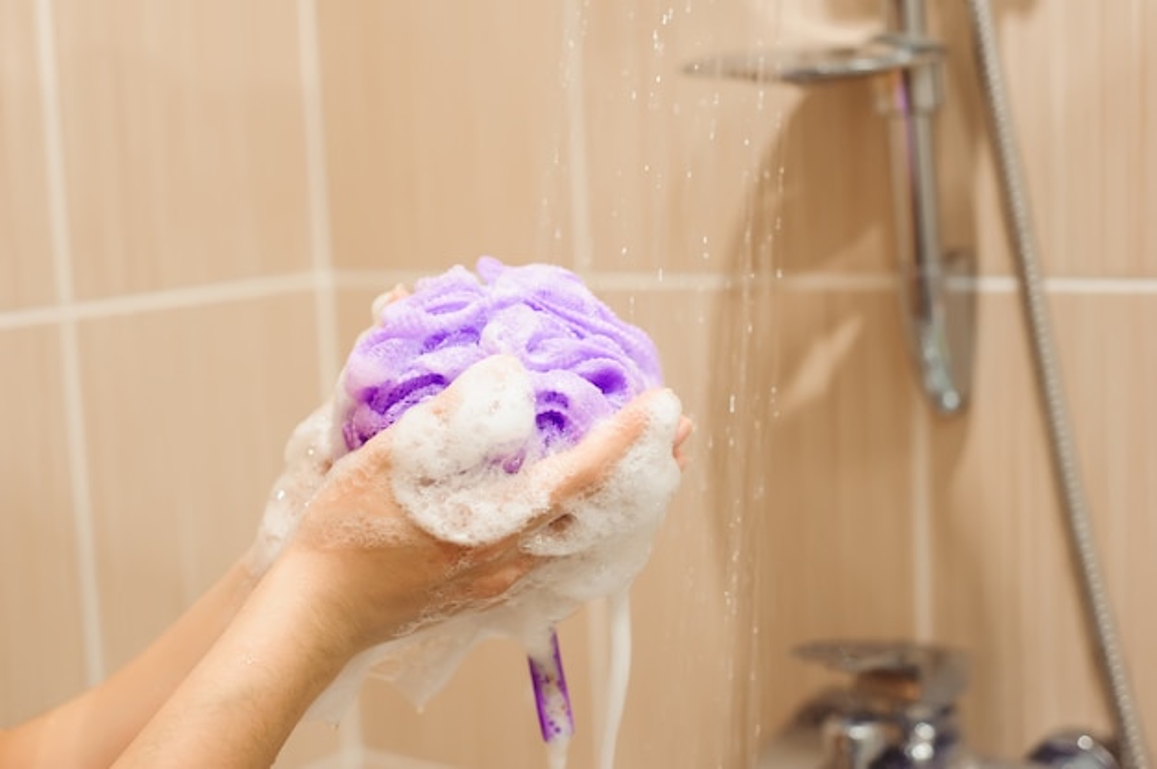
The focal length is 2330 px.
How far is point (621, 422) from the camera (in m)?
0.840
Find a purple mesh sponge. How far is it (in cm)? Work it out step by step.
Position in the image: (523, 331)
Opposite edges: (464, 268), (568, 734)
Apparent size = √((568 - 464)² + (734 - 268)²) = 477 px
True size ≈ 18.0 cm
Distance from the camera = focal length · true size / apparent size = 2330 · 18.0 / 477 = 87.9 cm
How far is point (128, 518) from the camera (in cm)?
125.1
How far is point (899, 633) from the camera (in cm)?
120.4
